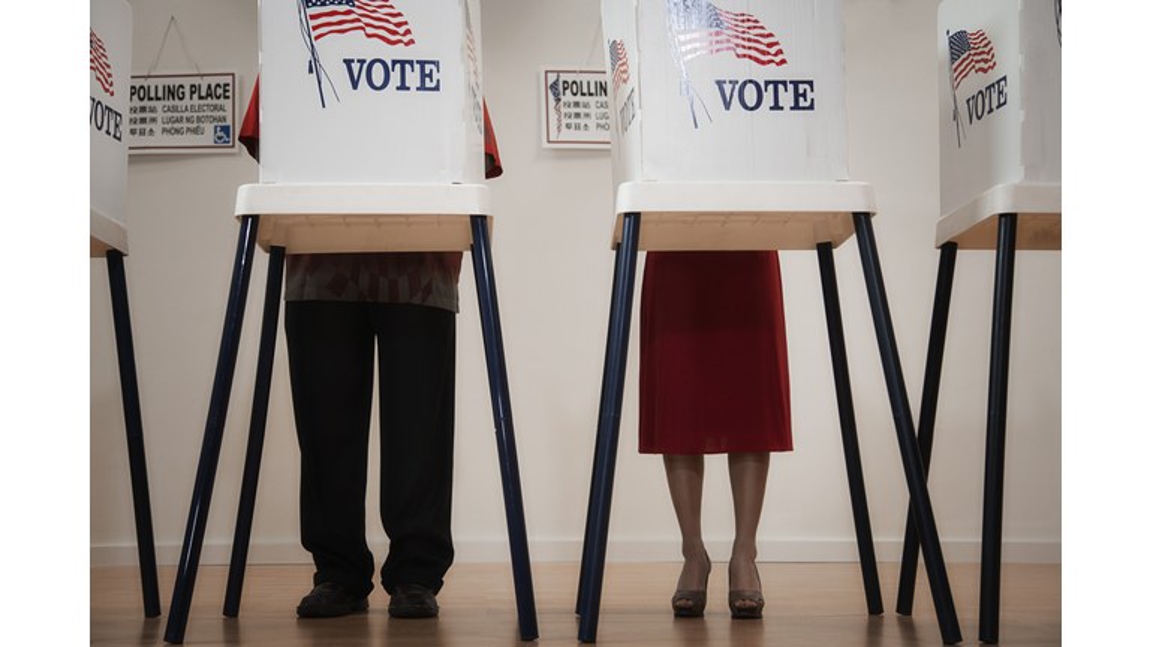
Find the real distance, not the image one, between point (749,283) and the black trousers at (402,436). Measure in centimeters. 90.7 cm
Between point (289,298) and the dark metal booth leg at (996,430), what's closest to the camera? the dark metal booth leg at (996,430)
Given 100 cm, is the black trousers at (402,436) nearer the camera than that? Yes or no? no
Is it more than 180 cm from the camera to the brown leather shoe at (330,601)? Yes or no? yes
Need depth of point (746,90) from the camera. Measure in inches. 88.5 in
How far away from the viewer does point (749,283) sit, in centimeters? 266.7 cm
